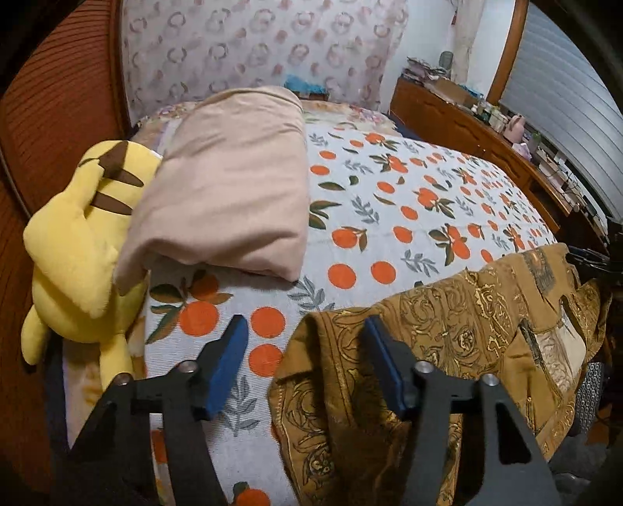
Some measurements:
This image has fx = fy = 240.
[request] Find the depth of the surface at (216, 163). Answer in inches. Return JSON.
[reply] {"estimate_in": 6.5}
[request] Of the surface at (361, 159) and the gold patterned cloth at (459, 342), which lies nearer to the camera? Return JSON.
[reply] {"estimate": "gold patterned cloth at (459, 342)"}
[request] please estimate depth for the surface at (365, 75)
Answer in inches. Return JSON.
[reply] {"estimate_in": 60.9}
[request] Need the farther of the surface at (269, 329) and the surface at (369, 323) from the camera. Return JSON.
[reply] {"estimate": "surface at (269, 329)"}
